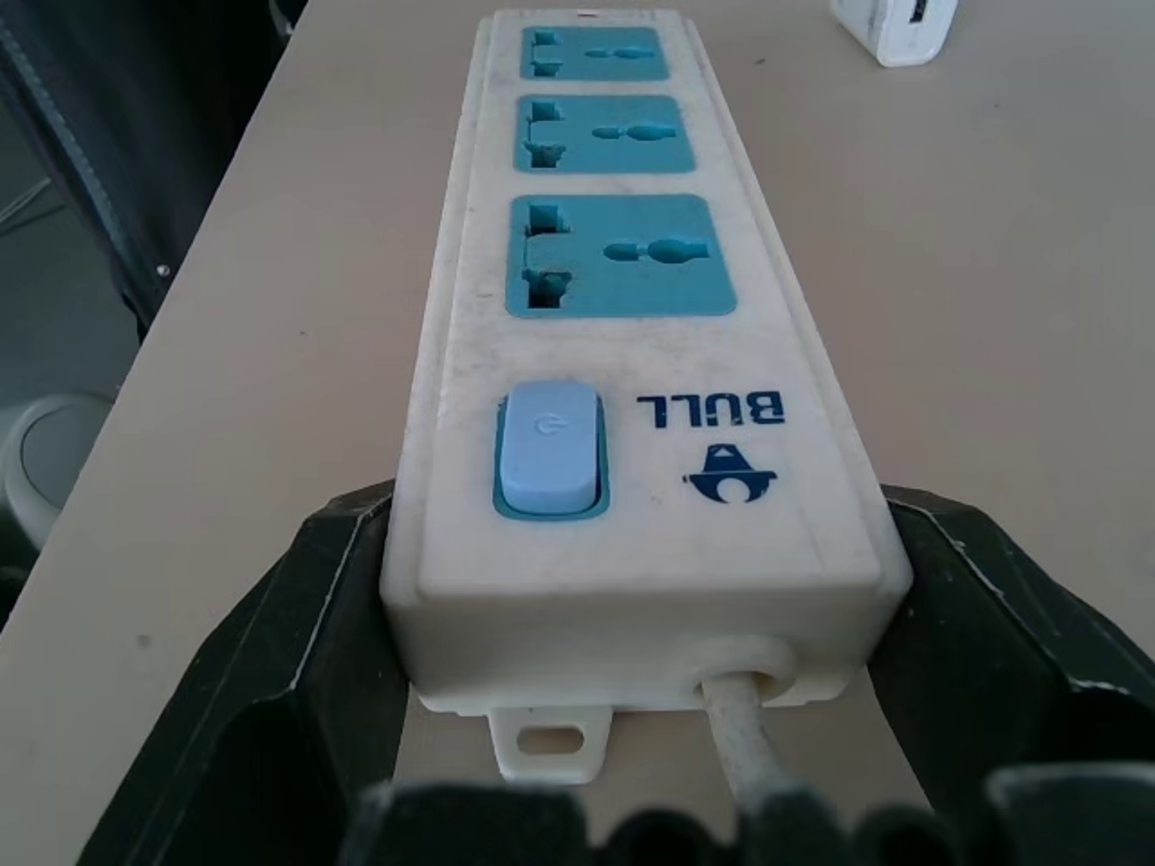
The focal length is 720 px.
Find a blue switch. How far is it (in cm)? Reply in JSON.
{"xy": [547, 464], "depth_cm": 7.6}
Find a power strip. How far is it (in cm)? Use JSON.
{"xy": [639, 509], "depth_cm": 7.6}
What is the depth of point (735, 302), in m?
0.099
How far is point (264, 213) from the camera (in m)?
0.199
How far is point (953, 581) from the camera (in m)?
0.069
